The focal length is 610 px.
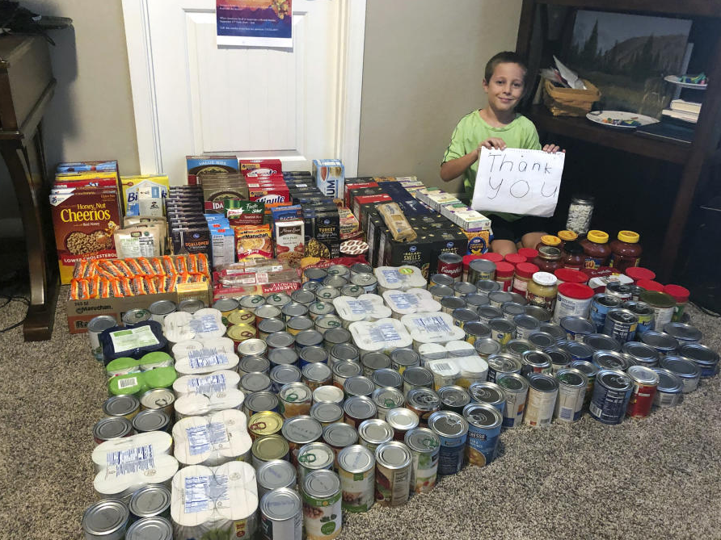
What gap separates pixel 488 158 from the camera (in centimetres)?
229

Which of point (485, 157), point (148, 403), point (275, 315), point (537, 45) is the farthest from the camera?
point (537, 45)

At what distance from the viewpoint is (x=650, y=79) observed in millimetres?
2475

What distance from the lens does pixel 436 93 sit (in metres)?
2.71

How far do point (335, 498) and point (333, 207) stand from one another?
4.14 ft

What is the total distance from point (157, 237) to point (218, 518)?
1.24 metres

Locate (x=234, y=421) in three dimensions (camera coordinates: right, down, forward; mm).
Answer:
(-273, 330, 1322)

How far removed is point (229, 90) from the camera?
2.46m

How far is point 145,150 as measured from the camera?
2.42 meters

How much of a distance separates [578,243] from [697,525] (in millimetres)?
1114

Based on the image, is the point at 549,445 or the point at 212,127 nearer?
the point at 549,445

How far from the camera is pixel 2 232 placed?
2.38 metres

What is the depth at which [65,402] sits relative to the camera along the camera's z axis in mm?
1609

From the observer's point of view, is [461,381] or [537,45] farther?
[537,45]

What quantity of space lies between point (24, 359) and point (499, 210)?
171 centimetres

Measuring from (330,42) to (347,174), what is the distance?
0.56 m

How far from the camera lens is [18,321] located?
6.38 ft

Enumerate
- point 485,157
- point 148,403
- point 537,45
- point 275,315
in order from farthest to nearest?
point 537,45
point 485,157
point 275,315
point 148,403

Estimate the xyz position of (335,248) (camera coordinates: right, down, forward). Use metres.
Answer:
(-0.09, -0.08, 2.29)

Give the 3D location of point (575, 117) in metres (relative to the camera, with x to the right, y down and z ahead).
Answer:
(0.89, -0.63, 2.53)

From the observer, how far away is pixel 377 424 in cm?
137

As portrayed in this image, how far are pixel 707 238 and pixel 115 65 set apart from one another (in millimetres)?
2264

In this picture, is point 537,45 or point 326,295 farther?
point 537,45
